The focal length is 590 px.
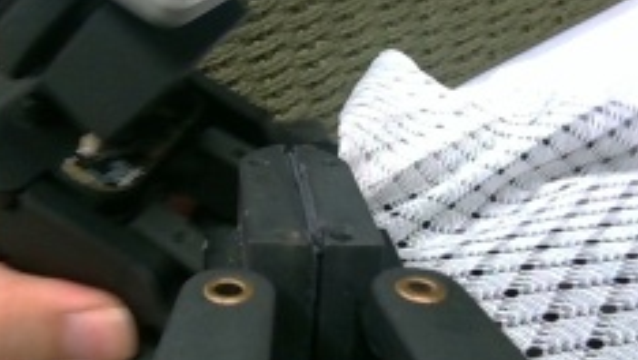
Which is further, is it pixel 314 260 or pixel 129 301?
pixel 129 301

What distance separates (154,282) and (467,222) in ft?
0.624

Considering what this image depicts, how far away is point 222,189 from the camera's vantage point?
0.517ft

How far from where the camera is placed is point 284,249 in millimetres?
79

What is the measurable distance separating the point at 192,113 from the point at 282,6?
163 millimetres

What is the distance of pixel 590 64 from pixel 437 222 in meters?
0.179

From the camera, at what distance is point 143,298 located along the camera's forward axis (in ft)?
0.410

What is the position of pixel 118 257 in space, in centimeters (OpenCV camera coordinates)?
(-4.3, 1.7, 12.2)

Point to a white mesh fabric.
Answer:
(546, 214)

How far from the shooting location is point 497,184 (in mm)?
286

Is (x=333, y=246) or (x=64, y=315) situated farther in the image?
(x=64, y=315)

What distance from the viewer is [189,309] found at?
6.6 cm

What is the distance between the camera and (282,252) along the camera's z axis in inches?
3.13

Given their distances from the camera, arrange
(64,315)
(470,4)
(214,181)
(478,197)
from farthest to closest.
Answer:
(470,4) → (478,197) → (214,181) → (64,315)

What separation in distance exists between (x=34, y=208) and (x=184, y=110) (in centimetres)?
4.8

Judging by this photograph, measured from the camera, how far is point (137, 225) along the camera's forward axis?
0.422 ft

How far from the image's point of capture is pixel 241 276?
0.240ft

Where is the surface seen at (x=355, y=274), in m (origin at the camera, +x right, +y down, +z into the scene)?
(0.005, 0.013, 0.081)
